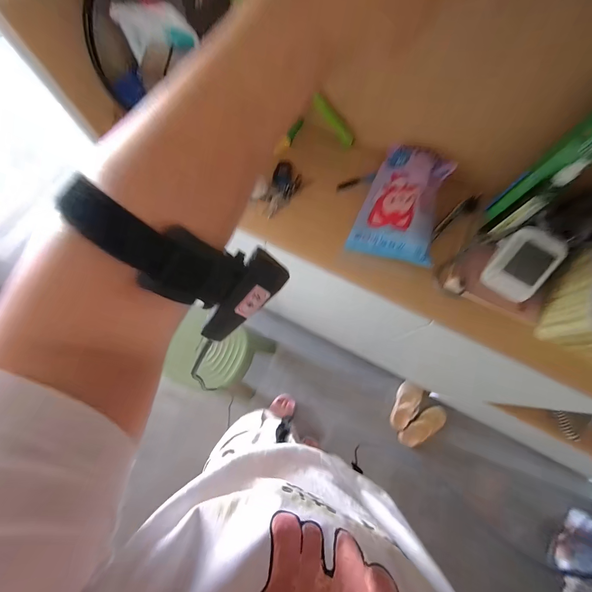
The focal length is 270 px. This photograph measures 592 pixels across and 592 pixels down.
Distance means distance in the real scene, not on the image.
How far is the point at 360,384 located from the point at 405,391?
0.897 ft

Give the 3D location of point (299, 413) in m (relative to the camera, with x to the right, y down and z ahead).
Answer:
(0.018, 0.670, 1.539)

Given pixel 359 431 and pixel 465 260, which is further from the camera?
pixel 359 431

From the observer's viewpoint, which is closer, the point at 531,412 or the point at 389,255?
the point at 389,255

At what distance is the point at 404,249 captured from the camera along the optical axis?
0.551 meters

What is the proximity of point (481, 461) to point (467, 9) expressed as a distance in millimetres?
1361

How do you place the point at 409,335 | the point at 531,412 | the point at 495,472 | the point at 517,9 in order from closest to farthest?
the point at 517,9 → the point at 531,412 → the point at 495,472 → the point at 409,335

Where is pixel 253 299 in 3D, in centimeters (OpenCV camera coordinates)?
(-2.9, 0.3, 18.2)

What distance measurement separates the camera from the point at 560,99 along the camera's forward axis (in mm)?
455

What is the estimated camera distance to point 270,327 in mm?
1578

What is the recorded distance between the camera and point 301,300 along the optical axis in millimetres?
1562

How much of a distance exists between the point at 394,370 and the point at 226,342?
914mm

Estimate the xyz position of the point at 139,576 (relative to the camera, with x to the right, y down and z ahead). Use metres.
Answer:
(-0.090, 0.162, 0.156)

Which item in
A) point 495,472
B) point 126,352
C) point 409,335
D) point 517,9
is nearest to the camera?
point 126,352

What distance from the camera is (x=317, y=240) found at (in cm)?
68.1

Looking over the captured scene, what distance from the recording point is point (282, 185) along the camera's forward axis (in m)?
0.603

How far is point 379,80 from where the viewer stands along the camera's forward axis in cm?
59.7

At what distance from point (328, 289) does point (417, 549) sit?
1276 mm

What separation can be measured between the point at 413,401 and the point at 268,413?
0.756m

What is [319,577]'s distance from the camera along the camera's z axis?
181 millimetres

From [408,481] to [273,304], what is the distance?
1.061 m

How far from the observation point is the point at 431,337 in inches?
50.00

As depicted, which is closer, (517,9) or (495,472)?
(517,9)
